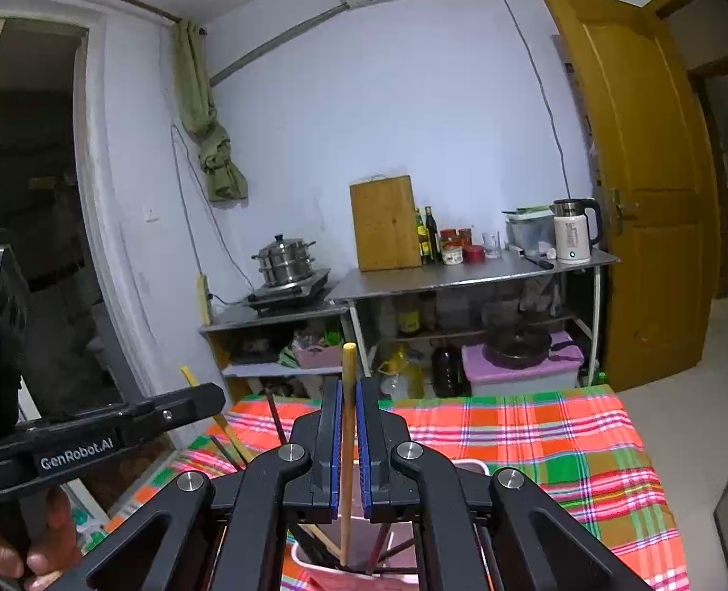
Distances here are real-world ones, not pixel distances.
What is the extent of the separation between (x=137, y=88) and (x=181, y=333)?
1.21 metres

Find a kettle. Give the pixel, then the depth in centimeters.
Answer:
(572, 231), 101.3 centimeters

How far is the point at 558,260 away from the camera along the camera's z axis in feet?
3.62

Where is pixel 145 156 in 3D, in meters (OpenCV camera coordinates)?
(-0.969, -0.641, 1.123)

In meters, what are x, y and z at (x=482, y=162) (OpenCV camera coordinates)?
(0.579, -0.645, 1.417)

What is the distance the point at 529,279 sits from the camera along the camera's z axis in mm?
1397

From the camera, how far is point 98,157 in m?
0.91

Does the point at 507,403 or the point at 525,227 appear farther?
the point at 525,227

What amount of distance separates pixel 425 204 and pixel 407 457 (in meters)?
1.57

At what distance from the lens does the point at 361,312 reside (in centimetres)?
134.9

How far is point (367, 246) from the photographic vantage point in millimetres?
1613

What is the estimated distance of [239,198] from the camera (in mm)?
1666

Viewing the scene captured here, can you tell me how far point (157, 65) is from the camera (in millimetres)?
1098

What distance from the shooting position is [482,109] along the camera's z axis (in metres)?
1.33

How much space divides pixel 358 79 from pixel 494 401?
62.31 inches

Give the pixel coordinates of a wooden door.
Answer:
(649, 189)

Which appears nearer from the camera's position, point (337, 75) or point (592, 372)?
point (592, 372)

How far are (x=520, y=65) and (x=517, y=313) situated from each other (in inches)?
49.98

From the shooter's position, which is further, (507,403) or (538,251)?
(538,251)

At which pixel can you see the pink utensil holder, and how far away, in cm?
(374, 583), 16.9 cm
